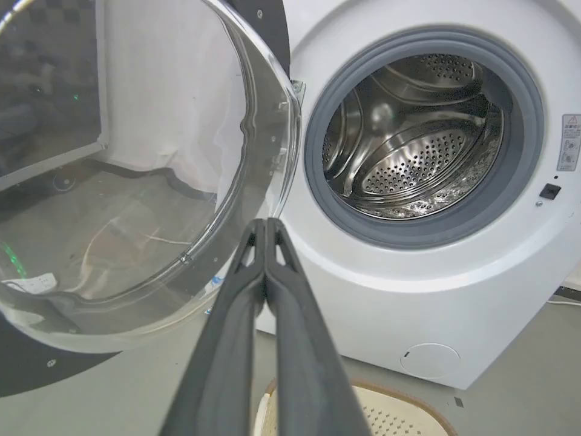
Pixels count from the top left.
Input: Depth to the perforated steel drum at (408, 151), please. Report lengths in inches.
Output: About 31.7 in.
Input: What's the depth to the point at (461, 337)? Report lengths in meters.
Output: About 0.576 m.
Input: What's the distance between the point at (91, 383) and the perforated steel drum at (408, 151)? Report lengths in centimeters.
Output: About 88.3 cm.
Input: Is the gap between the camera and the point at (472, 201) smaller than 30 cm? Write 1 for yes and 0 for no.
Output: 0
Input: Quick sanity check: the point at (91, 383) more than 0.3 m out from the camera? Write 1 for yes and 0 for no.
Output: 1
